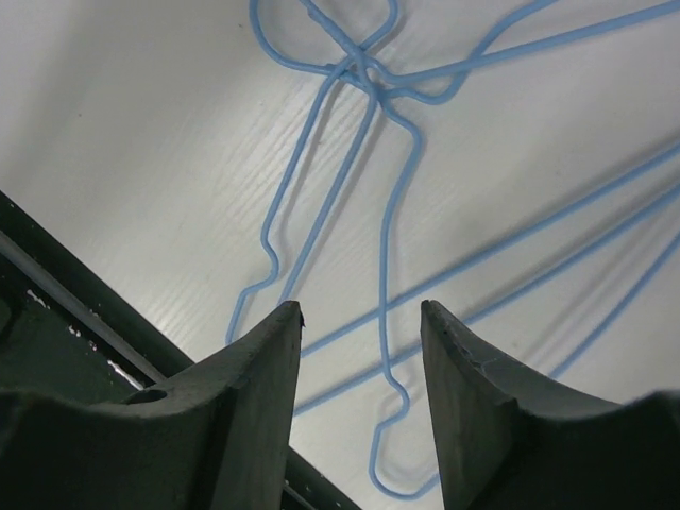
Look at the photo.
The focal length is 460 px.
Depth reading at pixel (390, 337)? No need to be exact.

Approx. 257mm

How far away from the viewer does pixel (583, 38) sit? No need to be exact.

Approx. 194mm

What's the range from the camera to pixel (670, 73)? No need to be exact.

Approx. 190mm

